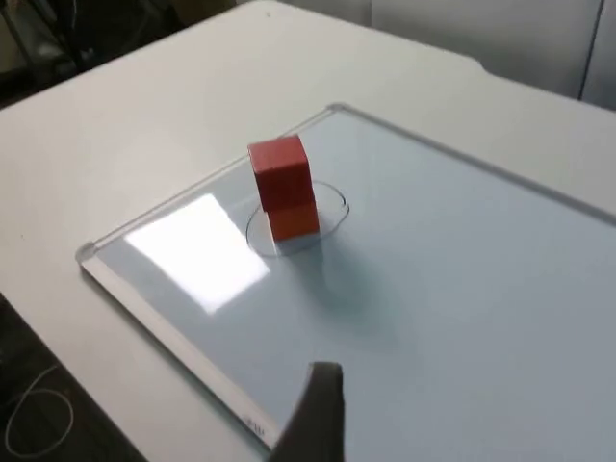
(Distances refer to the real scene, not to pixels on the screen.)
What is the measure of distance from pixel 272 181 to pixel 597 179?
357mm

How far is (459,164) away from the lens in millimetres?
665

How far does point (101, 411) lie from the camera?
46.9 centimetres

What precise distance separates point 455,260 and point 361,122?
274 mm

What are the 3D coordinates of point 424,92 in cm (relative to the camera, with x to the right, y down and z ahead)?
(16.0, -21.2, 80.4)

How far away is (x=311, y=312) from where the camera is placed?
518mm

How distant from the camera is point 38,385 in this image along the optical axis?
1507 millimetres

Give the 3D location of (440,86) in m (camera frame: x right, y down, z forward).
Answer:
(0.183, -0.224, 0.814)

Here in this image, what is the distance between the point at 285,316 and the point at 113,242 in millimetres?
220

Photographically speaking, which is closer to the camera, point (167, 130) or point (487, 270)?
point (487, 270)

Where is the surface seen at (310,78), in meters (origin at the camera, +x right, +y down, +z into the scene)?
(0.004, -0.250, 0.866)

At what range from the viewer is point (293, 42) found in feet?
3.16

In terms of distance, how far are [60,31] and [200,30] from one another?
1.75 meters

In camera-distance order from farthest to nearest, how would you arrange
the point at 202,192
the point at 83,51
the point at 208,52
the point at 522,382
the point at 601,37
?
the point at 83,51 → the point at 208,52 → the point at 601,37 → the point at 202,192 → the point at 522,382

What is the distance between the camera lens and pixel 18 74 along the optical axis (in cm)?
258.2

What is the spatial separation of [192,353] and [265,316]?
2.78 inches

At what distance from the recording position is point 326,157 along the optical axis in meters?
0.70

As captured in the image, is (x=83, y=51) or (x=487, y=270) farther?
(x=83, y=51)

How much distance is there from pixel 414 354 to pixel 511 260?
14.5cm

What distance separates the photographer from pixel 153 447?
43.7cm

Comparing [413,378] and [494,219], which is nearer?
[413,378]

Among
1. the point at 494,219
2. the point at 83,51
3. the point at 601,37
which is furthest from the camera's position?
the point at 83,51

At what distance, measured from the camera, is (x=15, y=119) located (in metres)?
0.84
